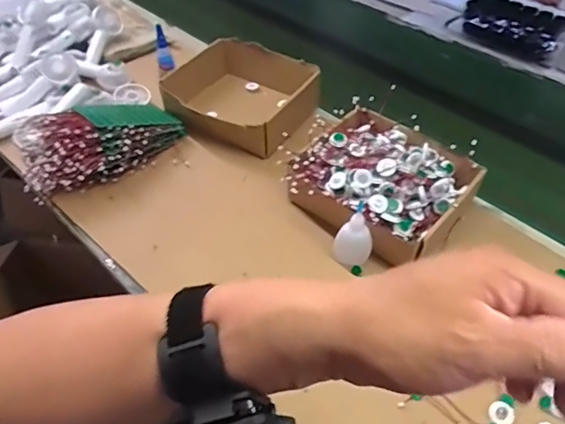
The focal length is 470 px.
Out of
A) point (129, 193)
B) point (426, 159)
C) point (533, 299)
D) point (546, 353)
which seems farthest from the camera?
point (129, 193)

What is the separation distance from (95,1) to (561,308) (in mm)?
1002

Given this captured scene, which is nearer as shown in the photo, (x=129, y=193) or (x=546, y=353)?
(x=546, y=353)

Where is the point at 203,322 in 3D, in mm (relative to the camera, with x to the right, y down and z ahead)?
(-41, 58, 246)

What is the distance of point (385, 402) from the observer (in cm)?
48.0

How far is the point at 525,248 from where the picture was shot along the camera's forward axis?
2.048 ft

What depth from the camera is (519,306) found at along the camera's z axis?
0.211 metres

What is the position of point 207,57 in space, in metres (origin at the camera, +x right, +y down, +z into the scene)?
(-0.131, -0.270, 0.820)

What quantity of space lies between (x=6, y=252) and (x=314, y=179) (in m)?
0.943

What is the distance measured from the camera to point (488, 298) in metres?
0.208

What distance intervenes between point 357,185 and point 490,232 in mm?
214

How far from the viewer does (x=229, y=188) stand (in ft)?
2.280

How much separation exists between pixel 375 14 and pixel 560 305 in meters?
1.018

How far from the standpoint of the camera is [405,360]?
207 mm

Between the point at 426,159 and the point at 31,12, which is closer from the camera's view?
the point at 426,159

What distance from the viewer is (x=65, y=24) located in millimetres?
906

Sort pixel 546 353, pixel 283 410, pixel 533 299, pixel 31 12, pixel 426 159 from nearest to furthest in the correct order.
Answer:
pixel 546 353 < pixel 533 299 < pixel 283 410 < pixel 426 159 < pixel 31 12

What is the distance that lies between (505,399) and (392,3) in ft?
3.118

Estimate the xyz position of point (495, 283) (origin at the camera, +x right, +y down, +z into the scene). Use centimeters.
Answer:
(9.6, 3.2, 21.0)

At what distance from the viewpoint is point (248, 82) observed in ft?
2.826

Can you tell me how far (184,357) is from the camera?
0.797 feet

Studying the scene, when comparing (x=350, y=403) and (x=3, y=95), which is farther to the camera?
(x=3, y=95)

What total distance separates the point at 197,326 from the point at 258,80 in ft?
2.130
